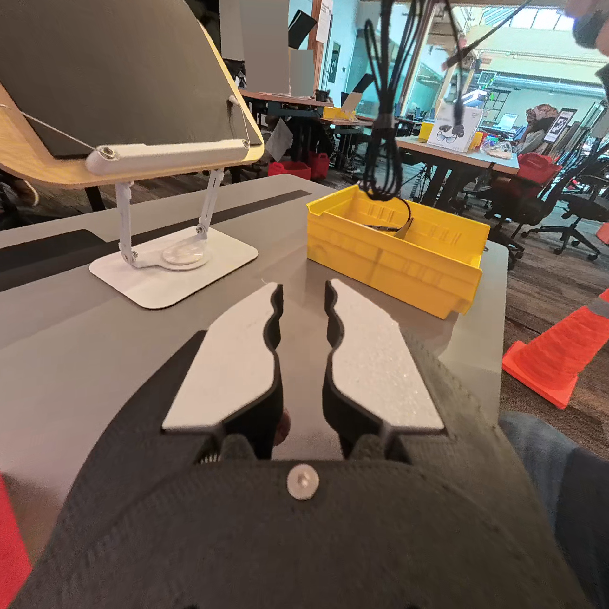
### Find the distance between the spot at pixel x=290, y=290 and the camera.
I'd estimate 41.2 cm.

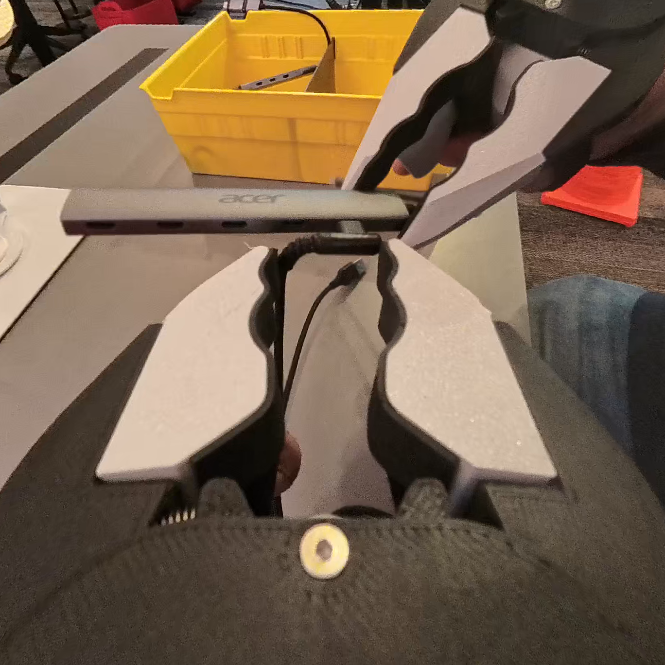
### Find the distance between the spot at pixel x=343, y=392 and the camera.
I'd estimate 27.8 cm.

